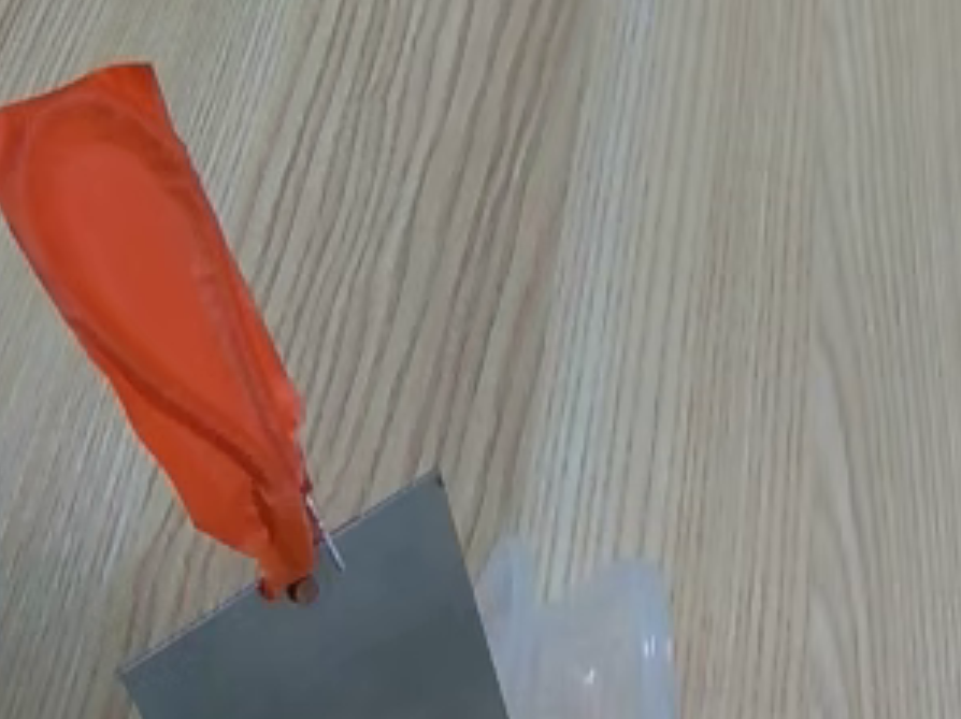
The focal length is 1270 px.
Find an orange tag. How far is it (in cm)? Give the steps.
Pixel: (82, 162)
Endpoints: (47, 94), (315, 551)
Span in the image = sqrt((315 - 47)^2 + (551 - 94)^2) = 530 px
Actual span: about 5.3 cm
Depth = focal length * actual span / span in the image = 1270 * 5.3 / 530 = 12.7 cm
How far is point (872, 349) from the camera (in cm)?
35.7
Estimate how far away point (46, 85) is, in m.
0.310
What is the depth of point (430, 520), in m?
0.154
